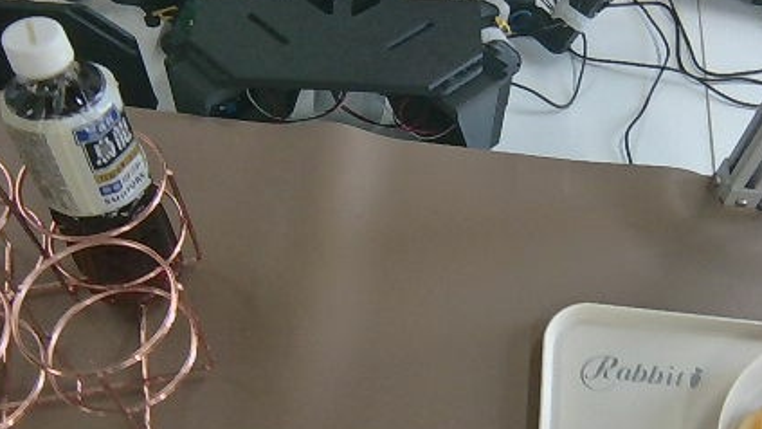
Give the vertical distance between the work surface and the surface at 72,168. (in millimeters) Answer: It's 157 millimeters up.
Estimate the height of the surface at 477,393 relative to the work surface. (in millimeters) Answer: Its height is 0 millimeters.
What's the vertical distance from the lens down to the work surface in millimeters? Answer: It's 540 millimeters up.
